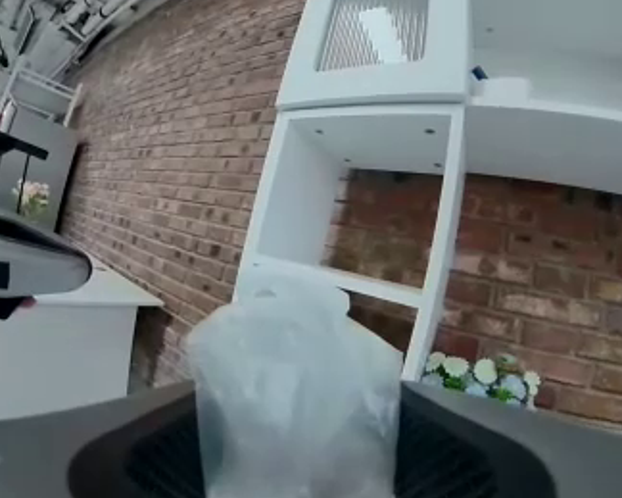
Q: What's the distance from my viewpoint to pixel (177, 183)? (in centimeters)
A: approximately 106.5 cm
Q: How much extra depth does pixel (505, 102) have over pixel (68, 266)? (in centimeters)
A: approximately 12.8 cm
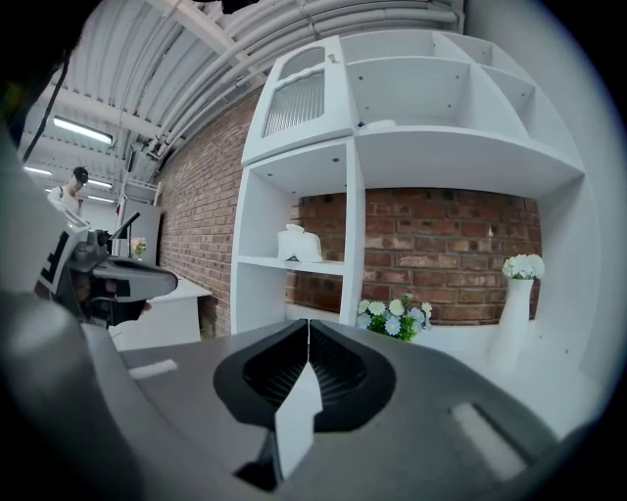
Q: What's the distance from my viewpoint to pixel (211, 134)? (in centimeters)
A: approximately 111.5 cm
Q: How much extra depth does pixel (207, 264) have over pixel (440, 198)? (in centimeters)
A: approximately 48.4 cm
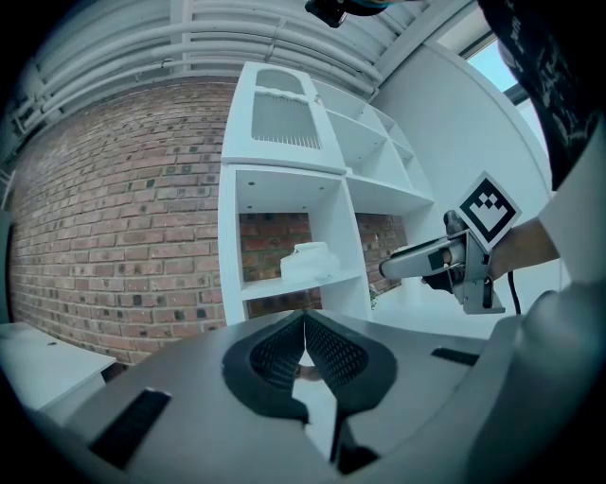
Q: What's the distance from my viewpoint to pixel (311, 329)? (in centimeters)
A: approximately 9.4 cm
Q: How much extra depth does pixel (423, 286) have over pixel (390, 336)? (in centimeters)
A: approximately 59.9 cm
